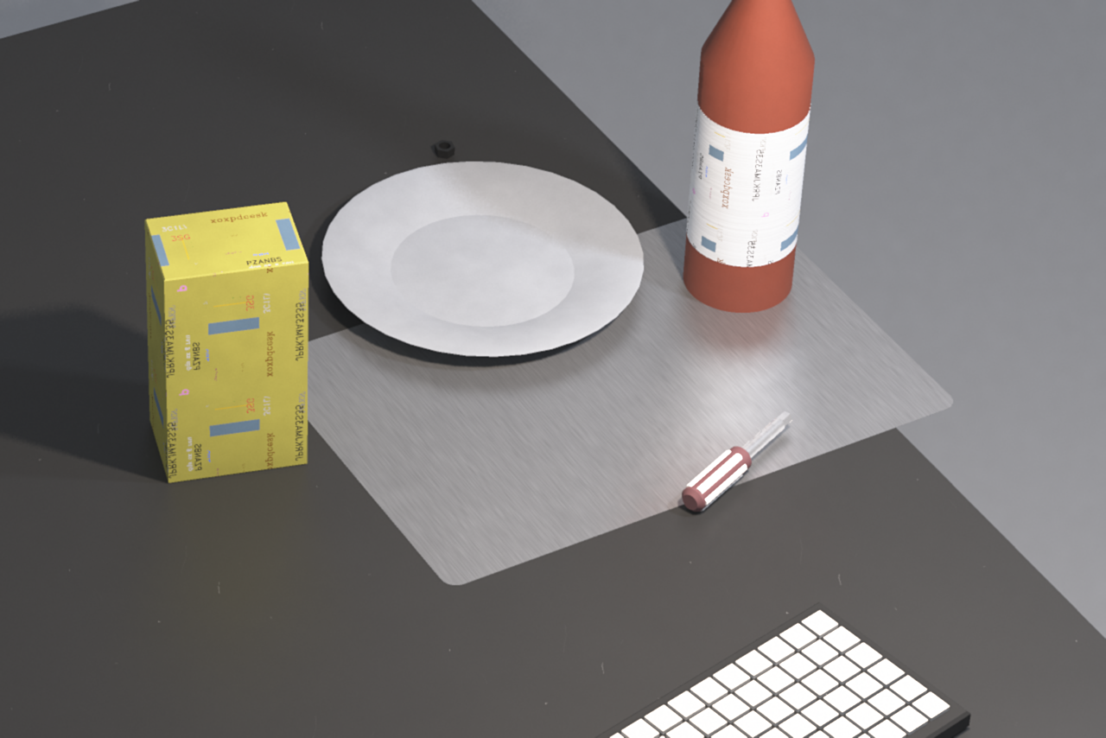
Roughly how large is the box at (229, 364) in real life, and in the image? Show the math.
Real span ≈ 17.6 cm
Edge pixels: (225, 209), (232, 472)
Apparent span = sqrt((232 - 225)^2 + (472 - 209)^2) = 263 px
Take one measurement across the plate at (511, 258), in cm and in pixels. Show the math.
Real span ≈ 22.1 cm
Edge pixels: (322, 258), (643, 258)
Apparent span = 643 - 322 = 321 px
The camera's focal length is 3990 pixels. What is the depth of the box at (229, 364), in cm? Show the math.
Distance = focal length * real span / apparent span = 3990 * 17.6 / 263 = 267.0 cm
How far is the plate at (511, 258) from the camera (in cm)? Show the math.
Distance = focal length * real span / apparent span = 3990 * 22.1 / 321 = 274.7 cm
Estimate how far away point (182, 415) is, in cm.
253.5
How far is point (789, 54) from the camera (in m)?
2.616
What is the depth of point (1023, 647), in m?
2.480
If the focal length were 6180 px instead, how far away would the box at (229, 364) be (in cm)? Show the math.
Distance = focal length * real span / apparent span = 6180 * 17.6 / 263 = 413.6 cm
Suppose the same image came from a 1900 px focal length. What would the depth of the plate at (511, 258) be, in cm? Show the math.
Distance = focal length * real span / apparent span = 1900 * 22.1 / 321 = 130.8 cm
